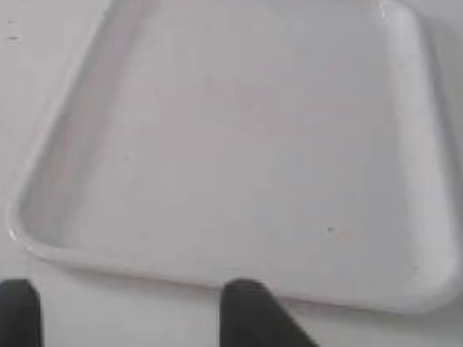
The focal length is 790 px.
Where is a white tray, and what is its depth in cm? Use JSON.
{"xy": [246, 149], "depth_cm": 38.0}
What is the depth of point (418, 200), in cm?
34.6
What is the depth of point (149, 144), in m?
0.388
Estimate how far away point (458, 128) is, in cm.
38.9
